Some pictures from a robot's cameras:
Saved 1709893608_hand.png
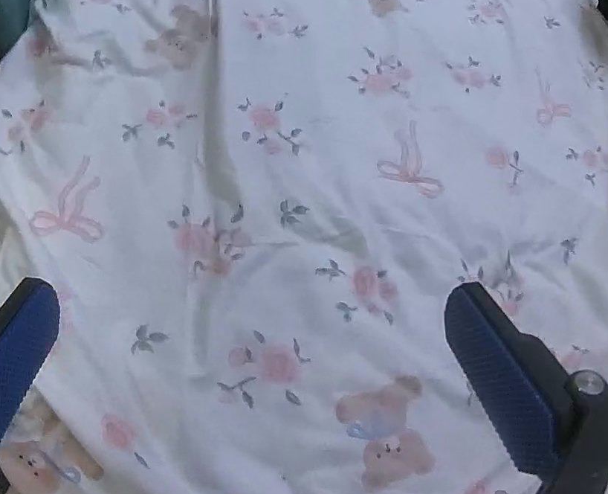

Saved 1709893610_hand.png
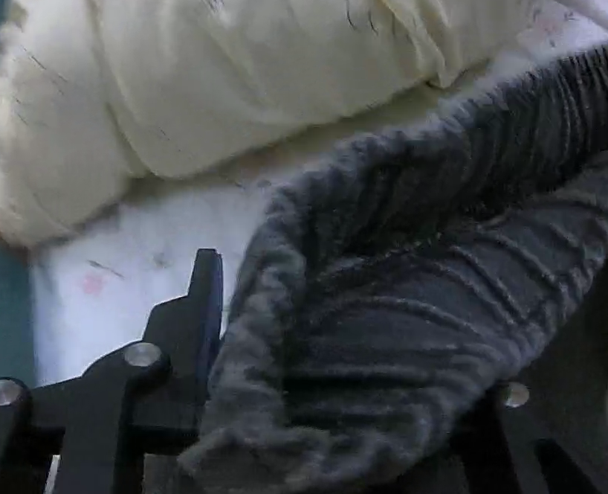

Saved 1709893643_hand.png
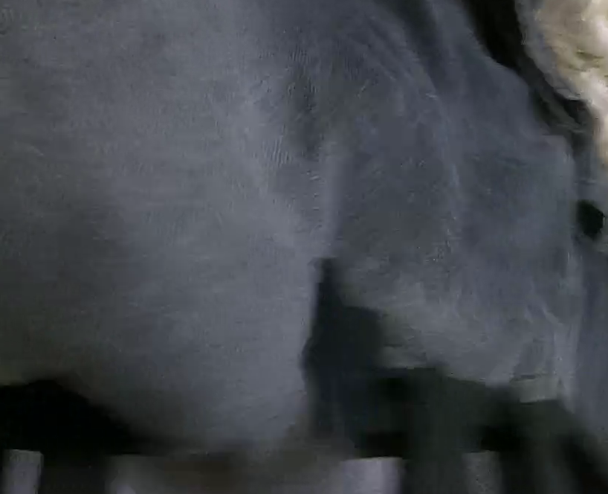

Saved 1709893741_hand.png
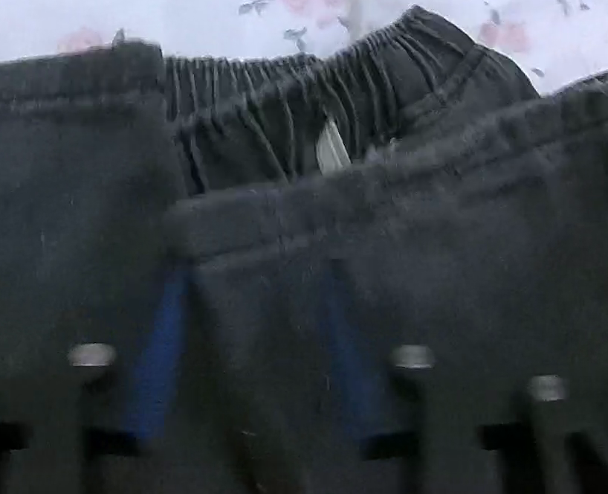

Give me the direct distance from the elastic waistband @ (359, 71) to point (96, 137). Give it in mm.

approx. 99 millimetres

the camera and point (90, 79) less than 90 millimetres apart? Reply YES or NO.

NO

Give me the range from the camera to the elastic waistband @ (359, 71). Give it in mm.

approx. 163 millimetres

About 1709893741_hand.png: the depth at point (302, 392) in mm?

approx. 138 millimetres

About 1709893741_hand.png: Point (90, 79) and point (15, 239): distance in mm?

approx. 60 millimetres

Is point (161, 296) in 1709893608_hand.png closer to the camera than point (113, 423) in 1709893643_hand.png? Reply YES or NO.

NO

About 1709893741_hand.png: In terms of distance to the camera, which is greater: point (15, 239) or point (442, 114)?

point (442, 114)

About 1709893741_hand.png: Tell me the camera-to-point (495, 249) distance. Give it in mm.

approx. 162 millimetres

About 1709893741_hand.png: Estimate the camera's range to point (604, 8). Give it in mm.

approx. 265 millimetres

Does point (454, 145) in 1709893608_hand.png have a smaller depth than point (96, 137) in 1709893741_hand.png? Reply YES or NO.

NO

